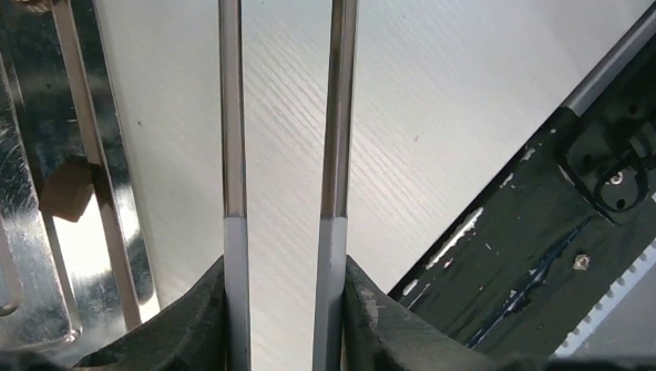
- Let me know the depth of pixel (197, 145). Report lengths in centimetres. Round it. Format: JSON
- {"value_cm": 23}
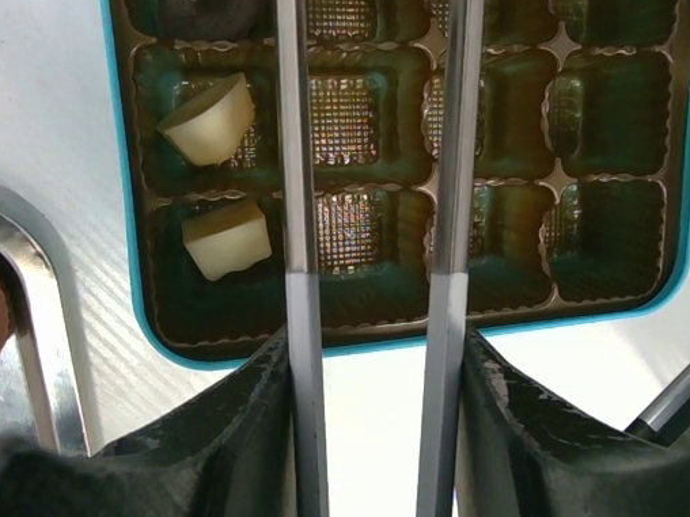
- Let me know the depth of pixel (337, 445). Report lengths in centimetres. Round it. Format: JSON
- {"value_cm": 25}
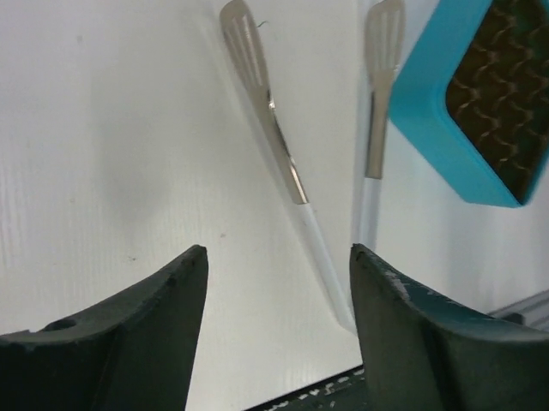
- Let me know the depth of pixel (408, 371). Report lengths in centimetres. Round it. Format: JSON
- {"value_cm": 8}
